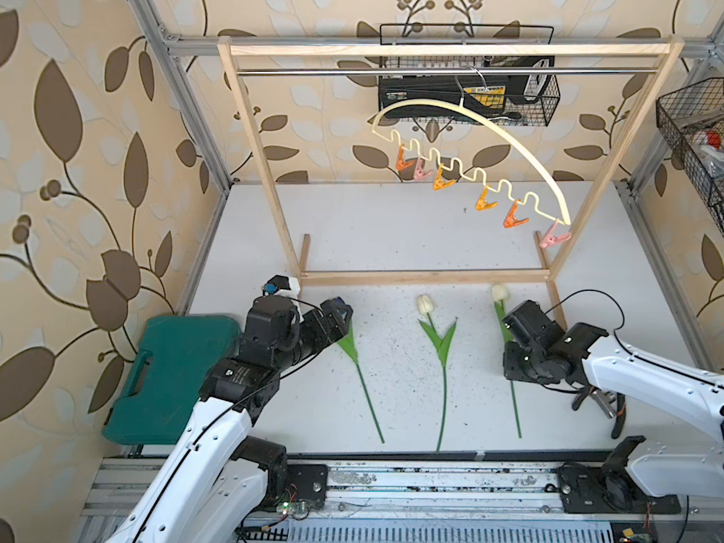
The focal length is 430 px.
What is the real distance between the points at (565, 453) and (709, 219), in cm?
50.4
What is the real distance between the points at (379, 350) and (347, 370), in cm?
7.9
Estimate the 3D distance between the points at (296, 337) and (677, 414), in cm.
49.8
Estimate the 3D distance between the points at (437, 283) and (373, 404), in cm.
30.6
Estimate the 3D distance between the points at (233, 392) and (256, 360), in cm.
5.9
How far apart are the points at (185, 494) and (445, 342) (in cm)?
56.8
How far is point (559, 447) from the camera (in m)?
0.805
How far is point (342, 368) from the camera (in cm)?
90.1
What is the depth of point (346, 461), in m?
0.784
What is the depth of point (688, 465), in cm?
53.8
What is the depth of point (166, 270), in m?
0.995
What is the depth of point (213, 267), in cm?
108.3
